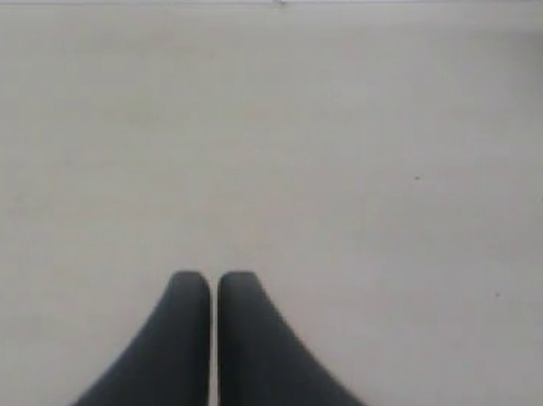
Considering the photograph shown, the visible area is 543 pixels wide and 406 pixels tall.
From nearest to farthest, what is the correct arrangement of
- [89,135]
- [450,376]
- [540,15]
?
[450,376] → [89,135] → [540,15]

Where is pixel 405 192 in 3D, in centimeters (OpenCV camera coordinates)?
(7.9, -0.7, 44.5)

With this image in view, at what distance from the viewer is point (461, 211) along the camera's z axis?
431 mm

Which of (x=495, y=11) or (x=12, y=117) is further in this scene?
(x=495, y=11)

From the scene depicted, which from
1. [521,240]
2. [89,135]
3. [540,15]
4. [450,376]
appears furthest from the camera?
[540,15]

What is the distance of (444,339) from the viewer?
35.8 centimetres

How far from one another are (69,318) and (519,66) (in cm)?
39.4

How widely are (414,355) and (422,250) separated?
72 millimetres

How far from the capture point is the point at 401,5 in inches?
26.62

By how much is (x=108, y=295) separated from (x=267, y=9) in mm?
381

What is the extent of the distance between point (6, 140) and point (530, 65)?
0.39 meters

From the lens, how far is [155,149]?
0.48 meters

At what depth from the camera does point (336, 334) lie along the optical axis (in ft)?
1.17

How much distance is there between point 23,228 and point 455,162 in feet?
0.87

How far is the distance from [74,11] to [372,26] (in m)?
0.27

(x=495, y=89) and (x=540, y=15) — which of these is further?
(x=540, y=15)

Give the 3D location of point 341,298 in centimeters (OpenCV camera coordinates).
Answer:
(3.5, 4.8, 37.7)

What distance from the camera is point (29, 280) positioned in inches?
15.10

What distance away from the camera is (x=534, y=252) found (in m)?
0.41

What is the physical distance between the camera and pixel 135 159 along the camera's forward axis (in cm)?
47.0

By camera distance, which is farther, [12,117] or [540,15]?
[540,15]

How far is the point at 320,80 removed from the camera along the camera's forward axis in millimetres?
560

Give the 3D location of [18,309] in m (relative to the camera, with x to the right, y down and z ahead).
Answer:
(-0.127, 0.053, 0.367)
